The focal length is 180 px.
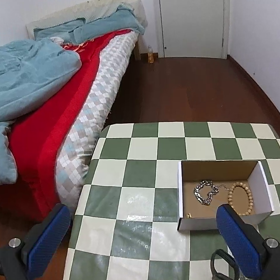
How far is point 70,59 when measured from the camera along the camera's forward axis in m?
0.774

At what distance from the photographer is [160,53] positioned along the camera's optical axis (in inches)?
83.47

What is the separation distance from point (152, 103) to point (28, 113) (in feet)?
3.243

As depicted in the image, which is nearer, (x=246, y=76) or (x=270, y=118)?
(x=270, y=118)

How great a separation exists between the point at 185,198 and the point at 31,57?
960 mm

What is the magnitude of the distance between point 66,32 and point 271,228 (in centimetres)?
232.9

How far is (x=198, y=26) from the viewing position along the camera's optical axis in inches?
70.34

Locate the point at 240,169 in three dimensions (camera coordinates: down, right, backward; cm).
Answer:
(6.2, 21.5, -33.7)

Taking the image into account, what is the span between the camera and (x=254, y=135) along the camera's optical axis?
0.456m

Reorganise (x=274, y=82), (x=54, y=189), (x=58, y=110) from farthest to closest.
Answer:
(x=274, y=82)
(x=58, y=110)
(x=54, y=189)

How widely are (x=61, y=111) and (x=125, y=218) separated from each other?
16.80 inches

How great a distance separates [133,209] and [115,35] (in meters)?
1.543

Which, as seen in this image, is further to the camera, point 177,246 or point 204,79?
point 204,79

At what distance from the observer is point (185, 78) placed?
1665 mm

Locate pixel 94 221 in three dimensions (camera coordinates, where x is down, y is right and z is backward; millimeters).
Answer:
(168, -95, -337)

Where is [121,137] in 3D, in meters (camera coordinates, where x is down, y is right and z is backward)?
(-0.006, -0.052, -0.507)

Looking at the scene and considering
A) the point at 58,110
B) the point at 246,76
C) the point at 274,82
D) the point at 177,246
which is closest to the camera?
the point at 177,246

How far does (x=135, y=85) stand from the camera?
1.647m

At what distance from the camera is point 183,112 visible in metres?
1.274

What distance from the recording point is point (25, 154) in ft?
1.407

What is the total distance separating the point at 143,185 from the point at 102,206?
102 mm

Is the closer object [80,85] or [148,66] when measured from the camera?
[80,85]

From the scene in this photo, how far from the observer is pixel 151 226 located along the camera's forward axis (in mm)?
318
